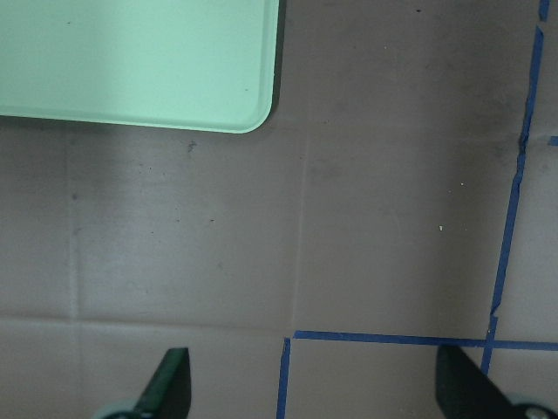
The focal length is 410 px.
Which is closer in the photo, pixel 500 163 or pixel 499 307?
pixel 500 163

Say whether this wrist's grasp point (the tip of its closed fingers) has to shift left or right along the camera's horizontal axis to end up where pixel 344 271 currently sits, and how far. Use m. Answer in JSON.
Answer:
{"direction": "right", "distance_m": 0.060}

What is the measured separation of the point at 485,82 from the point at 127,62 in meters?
0.366

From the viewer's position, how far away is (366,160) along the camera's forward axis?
43.1cm

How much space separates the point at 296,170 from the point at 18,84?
0.970 ft

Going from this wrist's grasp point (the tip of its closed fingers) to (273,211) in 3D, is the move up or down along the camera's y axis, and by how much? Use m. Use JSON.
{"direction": "up", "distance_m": 0.057}

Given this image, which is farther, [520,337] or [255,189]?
[520,337]

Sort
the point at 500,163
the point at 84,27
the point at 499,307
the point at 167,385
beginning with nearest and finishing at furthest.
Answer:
the point at 167,385, the point at 84,27, the point at 500,163, the point at 499,307

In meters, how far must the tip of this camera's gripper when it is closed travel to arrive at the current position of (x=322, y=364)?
0.340

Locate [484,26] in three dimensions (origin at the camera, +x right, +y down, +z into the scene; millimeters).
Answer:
(206, -186, 407)

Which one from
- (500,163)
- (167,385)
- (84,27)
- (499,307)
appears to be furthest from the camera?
(499,307)

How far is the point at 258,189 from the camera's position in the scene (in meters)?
0.435

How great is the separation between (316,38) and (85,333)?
0.410 metres

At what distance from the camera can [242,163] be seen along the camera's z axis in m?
0.429

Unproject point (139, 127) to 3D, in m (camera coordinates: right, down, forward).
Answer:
(-0.146, -0.086, 0.420)

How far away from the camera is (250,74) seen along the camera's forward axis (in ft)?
1.349

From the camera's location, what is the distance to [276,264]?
1.479 ft

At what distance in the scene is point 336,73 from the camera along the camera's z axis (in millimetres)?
414

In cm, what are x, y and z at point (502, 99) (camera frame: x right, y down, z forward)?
(23.2, -11.6, 42.1)

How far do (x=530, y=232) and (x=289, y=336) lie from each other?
0.295 metres

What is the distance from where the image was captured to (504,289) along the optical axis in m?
0.461

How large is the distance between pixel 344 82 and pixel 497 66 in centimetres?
15.8

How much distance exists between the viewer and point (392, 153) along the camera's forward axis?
16.93 inches

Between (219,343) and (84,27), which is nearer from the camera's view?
(84,27)

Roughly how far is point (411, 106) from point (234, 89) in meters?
0.184

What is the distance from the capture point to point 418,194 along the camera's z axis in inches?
17.28

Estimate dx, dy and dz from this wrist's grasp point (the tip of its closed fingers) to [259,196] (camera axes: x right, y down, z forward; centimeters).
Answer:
(-3.5, -7.3, 27.6)
